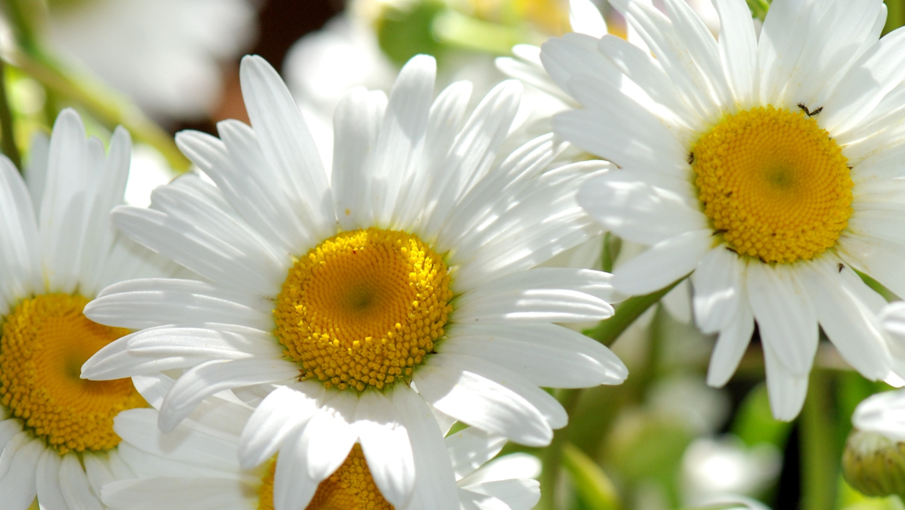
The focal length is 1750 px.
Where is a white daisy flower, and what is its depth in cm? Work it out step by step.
Position in the image: (369, 287)
Endpoints: (88, 309), (607, 287)
Size in pixels = sqrt((607 - 88)**2 + (309 - 287)**2) = 519 px
Actual size ~ 5.5 cm
Distance = focal length * actual size / size in pixels = 1750 * 5.5 / 519 = 18.5 cm
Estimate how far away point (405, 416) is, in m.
0.178
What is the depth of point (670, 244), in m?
0.171
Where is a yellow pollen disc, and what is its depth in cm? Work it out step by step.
Position in the image: (363, 307)
Endpoints: (284, 347), (447, 268)
Size in pixels = sqrt((447 - 284)**2 + (347 - 268)**2) = 181 px
Actual size ~ 1.9 cm
Distance = focal length * actual size / size in pixels = 1750 * 1.9 / 181 = 18.4 cm
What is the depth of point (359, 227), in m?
0.193
